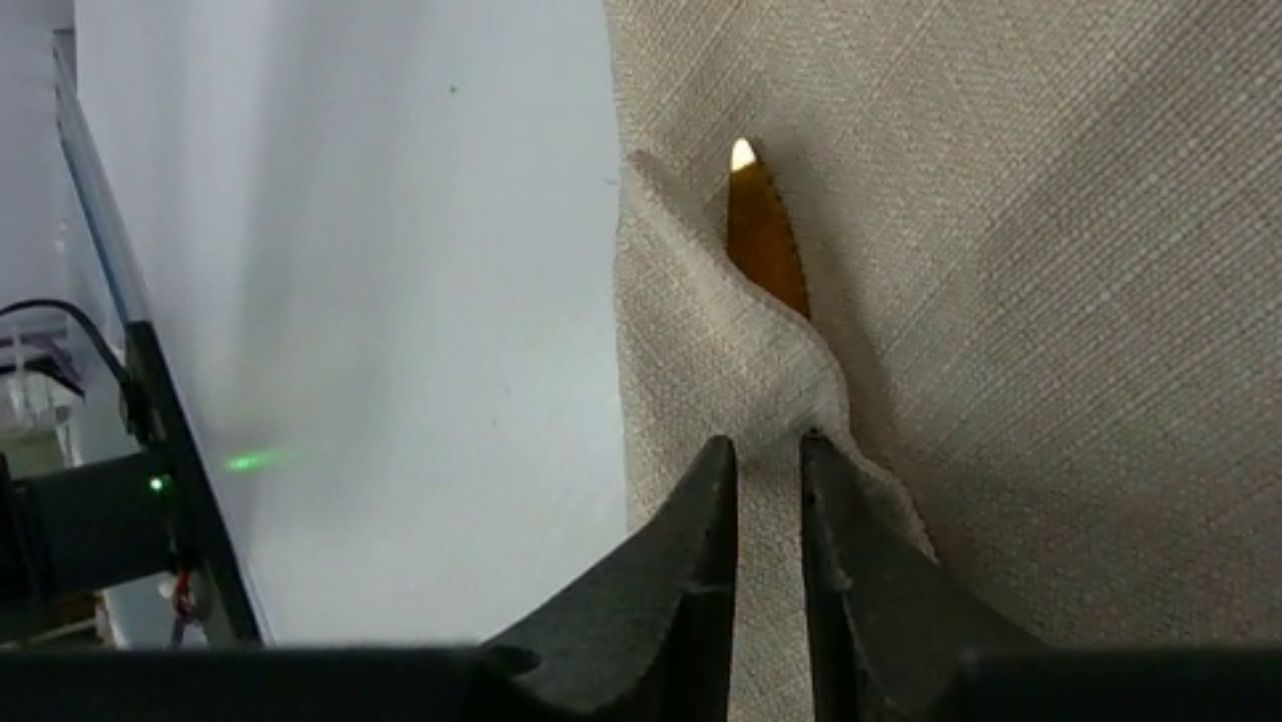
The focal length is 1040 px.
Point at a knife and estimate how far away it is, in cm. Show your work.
Location: (768, 240)
Endpoints: (732, 149), (778, 302)
Size in the image = sqrt((778 - 732)^2 + (302 - 149)^2) = 160 px
Real size: about 2.4 cm
Distance from the camera = focal length * real size / size in the image = 1040 * 2.4 / 160 = 15.6 cm
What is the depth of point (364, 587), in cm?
33.6
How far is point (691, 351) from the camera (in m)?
0.16
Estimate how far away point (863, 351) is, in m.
0.14
